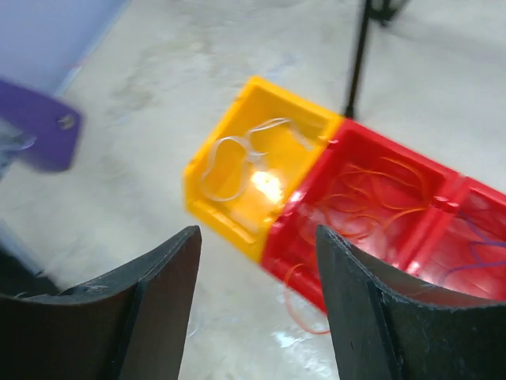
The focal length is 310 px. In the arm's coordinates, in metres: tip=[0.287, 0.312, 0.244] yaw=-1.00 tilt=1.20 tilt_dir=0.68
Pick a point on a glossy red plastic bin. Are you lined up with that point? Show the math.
Glossy red plastic bin: pixel (457, 259)
Spot straight below the gripper: (311, 267)
Offset right in the image ~ 0.152 m
Offset up in the image ~ 0.005 m
Image right, in the arm's axes = (cos(yaw), sin(yaw)) = (cos(-1.00), sin(-1.00)) = (0.540, -0.841)
Image up, in the arm's axes = (-sin(yaw), cos(yaw)) = (0.841, 0.540)
Move = offset right * image right + offset up * image up = 0.152 * (0.540, -0.841) + 0.005 * (0.841, 0.540) = (0.086, -0.125) m
Goal = tip + move = (0.287, 0.312) + (0.086, -0.125) = (0.373, 0.187) m
Distance to move = sqrt(0.086**2 + (-0.125)**2) = 0.152 m
Lined up (within 0.02 m)? 0.152 >= 0.02, so no
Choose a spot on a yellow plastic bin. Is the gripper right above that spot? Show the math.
Yellow plastic bin: pixel (241, 178)
Spot straight below the gripper: (311, 267)
Offset right in the image ~ -0.087 m
Offset up in the image ~ 0.116 m
Image right, in the arm's axes = (cos(yaw), sin(yaw)) = (cos(-1.00), sin(-1.00)) = (0.540, -0.841)
Image up, in the arm's axes = (-sin(yaw), cos(yaw)) = (0.841, 0.540)
Move = offset right * image right + offset up * image up = -0.087 * (0.540, -0.841) + 0.116 * (0.841, 0.540) = (0.051, 0.136) m
Goal = tip + move = (0.287, 0.312) + (0.051, 0.136) = (0.338, 0.448) m
Distance to move = sqrt(0.051**2 + 0.136**2) = 0.145 m
Lined up (within 0.02 m)? 0.145 >= 0.02, so no
